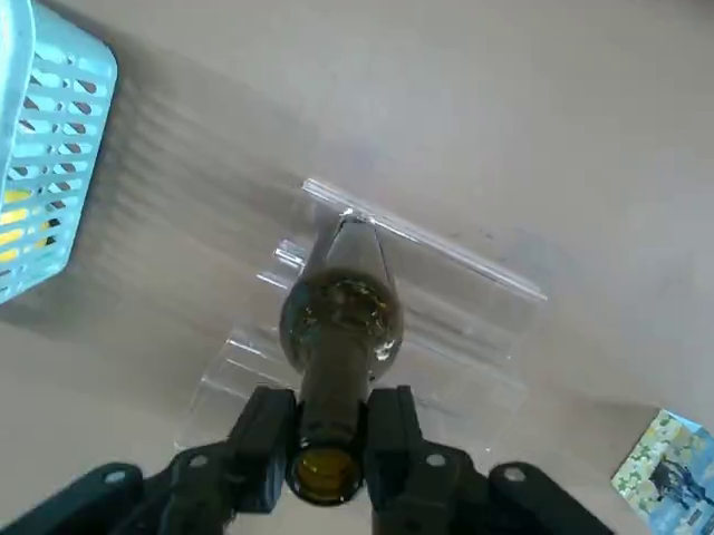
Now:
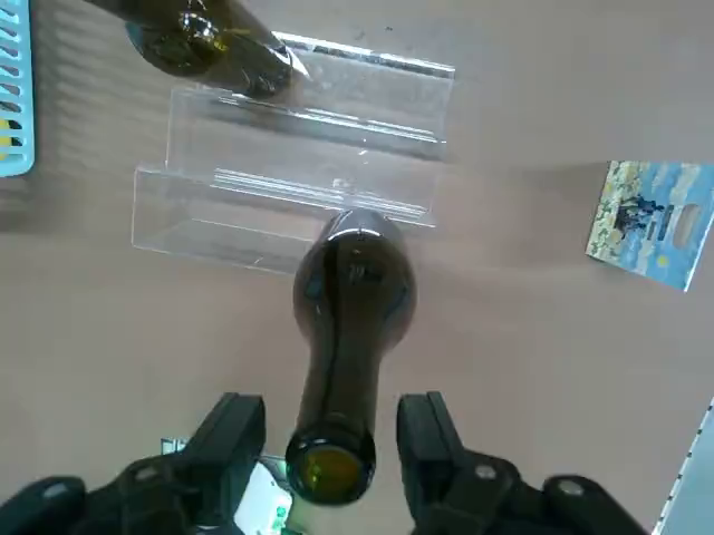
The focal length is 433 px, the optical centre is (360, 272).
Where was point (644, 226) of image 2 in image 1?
[686, 507]
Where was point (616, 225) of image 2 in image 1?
[652, 479]
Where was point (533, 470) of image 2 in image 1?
out of view
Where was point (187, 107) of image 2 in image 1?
[254, 252]
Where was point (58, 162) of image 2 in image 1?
[92, 267]
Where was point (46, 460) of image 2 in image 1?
out of view
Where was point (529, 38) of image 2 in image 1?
[621, 281]
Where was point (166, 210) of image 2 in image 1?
[200, 344]
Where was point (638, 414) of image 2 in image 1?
out of view
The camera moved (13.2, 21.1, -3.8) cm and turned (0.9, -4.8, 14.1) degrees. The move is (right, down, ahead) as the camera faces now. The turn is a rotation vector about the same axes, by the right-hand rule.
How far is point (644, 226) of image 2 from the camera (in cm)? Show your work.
Same point in image 1: (686, 507)
Lens distortion: small
Corrected for the turn = (686, 507) rotated by (-0.9, 4.8, -14.1) degrees = (804, 435)
Disparity in y = 435 - 226 = 209 px
Pixels from centre = 435 - 272 = 163 px
Depth = (focal length * move down - pixels from centre * move ahead) / disparity = (433 * 21.1 - 163 * (-3.8)) / 209 = (9136.3 - (-619.4)) / 209 = 9755.7 / 209 = 46.7 cm
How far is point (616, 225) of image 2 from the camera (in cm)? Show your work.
Same point in image 1: (652, 479)
Lens distortion: small
Corrected for the turn = (652, 479) rotated by (-0.9, 4.8, -14.1) degrees = (757, 414)
Disparity in y = 414 - 225 = 189 px
Pixels from centre = 414 - 272 = 142 px
Depth = (focal length * move down - pixels from centre * move ahead) / disparity = (433 * 21.1 - 142 * (-3.8)) / 189 = (9136.3 - (-539.6)) / 189 = 9675.9 / 189 = 51.2 cm
